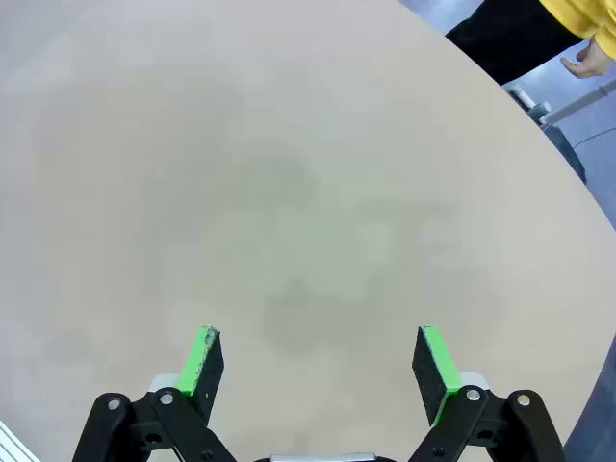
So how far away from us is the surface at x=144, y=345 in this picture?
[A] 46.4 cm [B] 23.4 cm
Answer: B
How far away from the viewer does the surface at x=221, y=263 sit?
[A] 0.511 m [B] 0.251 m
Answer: B
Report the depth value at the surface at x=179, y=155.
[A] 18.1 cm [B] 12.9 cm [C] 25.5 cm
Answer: C
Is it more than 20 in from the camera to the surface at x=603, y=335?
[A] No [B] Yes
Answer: A
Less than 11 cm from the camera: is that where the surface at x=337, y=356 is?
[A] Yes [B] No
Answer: B
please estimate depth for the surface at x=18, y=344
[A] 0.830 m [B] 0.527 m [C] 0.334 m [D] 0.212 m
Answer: D
